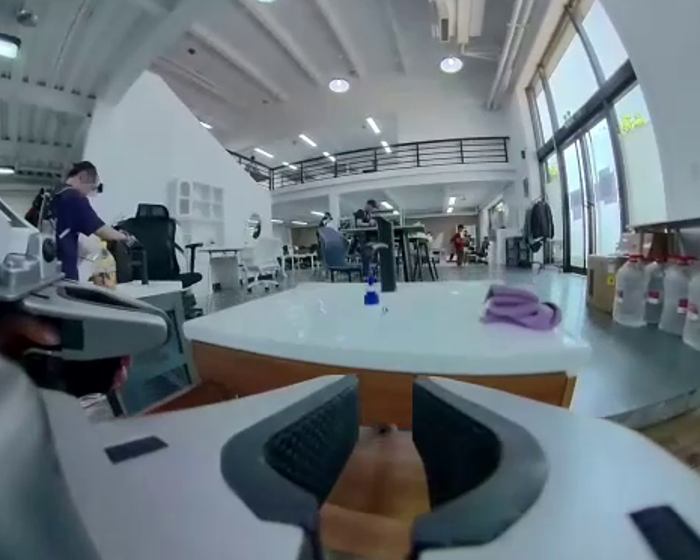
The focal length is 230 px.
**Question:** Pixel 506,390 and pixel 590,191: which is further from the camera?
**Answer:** Pixel 590,191.

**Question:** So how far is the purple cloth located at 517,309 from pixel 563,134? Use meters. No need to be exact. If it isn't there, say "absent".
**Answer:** 4.7 m.

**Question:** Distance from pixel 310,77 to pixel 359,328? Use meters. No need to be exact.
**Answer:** 8.3 m.

